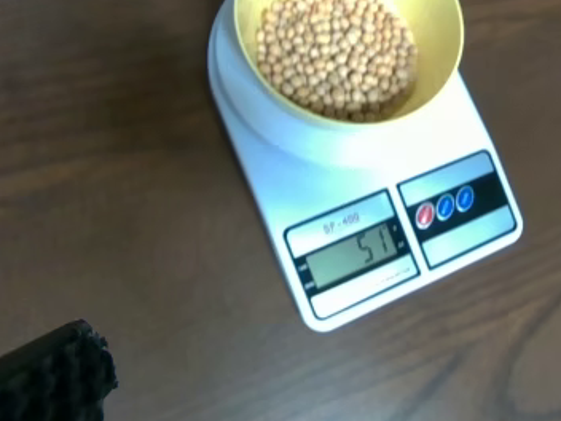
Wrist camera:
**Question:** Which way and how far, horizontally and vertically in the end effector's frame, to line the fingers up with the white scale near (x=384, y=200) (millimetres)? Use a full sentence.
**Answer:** The sideways and vertical offset from the gripper's axis to the white scale near (x=384, y=200) is 15mm right and 75mm down.

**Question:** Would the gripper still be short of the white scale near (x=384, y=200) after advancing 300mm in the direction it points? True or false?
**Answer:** false

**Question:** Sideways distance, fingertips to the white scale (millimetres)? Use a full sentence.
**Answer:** The lateral offset of the white scale from the gripper fingertips is 15mm right.

